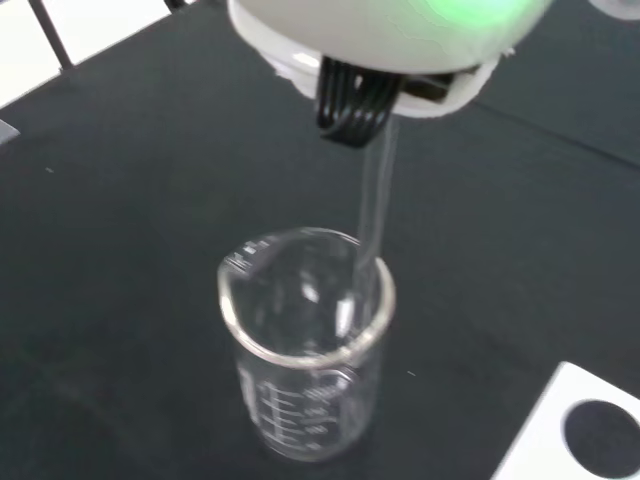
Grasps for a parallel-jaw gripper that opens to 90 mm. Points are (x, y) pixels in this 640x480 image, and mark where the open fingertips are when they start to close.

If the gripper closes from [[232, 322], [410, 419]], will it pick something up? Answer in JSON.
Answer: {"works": false, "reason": "finger_hits_object"}

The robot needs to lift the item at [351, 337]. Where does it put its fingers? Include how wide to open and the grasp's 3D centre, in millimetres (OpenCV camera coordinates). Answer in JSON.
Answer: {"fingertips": [[202, 337], [411, 321]], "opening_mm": 90, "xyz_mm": [-6, 38, 263]}

